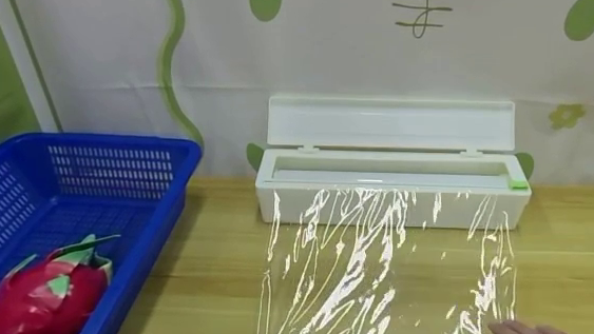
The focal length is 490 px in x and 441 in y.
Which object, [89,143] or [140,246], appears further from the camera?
[89,143]

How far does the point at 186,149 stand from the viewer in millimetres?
641

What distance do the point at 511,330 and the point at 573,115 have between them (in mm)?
365

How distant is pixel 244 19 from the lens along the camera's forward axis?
2.020ft

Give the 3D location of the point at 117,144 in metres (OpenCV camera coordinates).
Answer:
(-0.241, -0.034, 0.679)

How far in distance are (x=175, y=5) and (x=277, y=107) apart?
0.620ft

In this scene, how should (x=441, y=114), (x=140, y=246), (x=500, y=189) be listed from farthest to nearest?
(x=441, y=114)
(x=500, y=189)
(x=140, y=246)

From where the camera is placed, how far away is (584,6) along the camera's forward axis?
547 mm

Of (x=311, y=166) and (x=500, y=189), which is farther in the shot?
(x=311, y=166)

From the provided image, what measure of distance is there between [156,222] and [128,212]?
0.169 metres

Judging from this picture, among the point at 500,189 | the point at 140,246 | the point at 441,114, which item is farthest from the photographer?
the point at 441,114

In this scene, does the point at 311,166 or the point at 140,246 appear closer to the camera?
the point at 140,246

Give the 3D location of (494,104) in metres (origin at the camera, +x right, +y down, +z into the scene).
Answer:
(0.271, -0.095, 0.652)

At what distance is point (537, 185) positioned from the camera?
27.98 inches

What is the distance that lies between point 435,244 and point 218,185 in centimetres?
32.9

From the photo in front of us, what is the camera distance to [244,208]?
2.255 feet

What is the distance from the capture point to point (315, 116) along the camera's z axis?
677 mm

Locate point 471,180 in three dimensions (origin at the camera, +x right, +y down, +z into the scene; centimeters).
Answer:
(23.2, 2.0, 63.5)

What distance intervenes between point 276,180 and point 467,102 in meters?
0.286

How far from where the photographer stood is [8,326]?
1.469 feet

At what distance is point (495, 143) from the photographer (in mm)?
647

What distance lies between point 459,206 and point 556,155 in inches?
8.82

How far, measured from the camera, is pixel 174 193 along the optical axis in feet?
1.910
